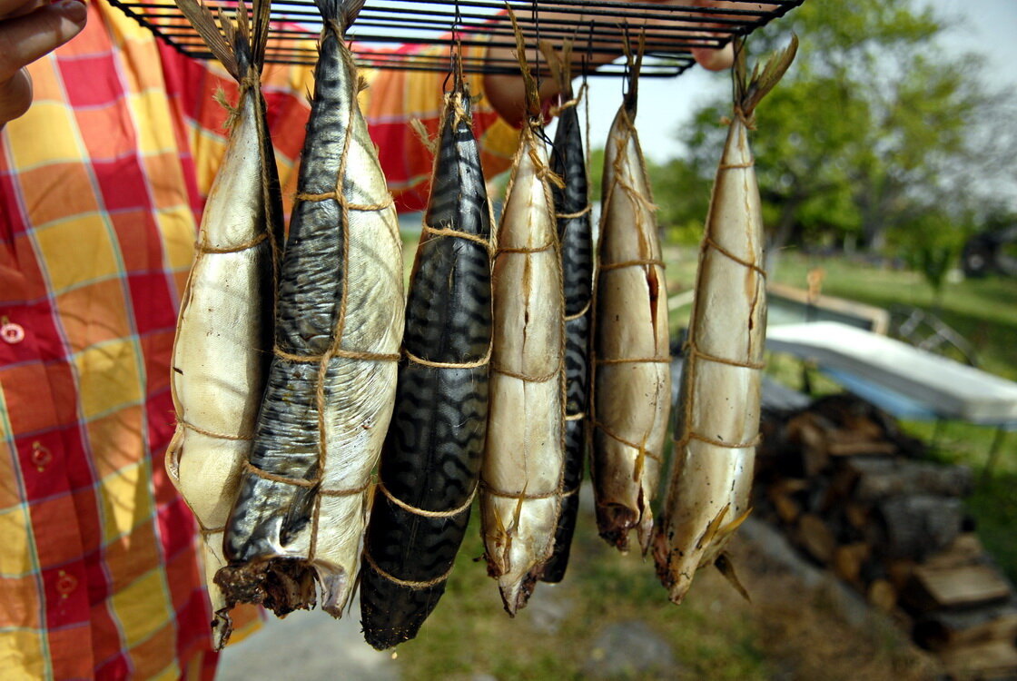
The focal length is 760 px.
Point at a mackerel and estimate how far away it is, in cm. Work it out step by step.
Pixel: (433, 398)
Edges: (400, 641), (458, 68)
Span in pixels = √((458 − 400)² + (641 − 68)²) = 576 px
Actual span ≈ 27.5 cm
Depth = focal length × actual span ÷ span in pixels = 760 × 27.5 ÷ 576 = 36.3 cm
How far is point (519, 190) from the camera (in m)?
0.37
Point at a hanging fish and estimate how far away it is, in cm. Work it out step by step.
Pixel: (525, 372)
Edges: (513, 14), (513, 612)
Span in pixels = 612 − 14 = 598 px
Actual span ≈ 30.2 cm
Depth = focal length × actual span ÷ span in pixels = 760 × 30.2 ÷ 598 = 38.4 cm
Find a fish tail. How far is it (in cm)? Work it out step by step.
Pixel: (759, 76)
Edges: (735, 113), (794, 34)
Span in pixels = √((794 − 735)² + (113 − 34)²) = 99 px
Actual span ≈ 5.1 cm
Depth = focal length × actual span ÷ span in pixels = 760 × 5.1 ÷ 99 = 39.2 cm
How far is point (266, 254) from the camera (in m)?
0.34
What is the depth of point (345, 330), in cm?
33.1
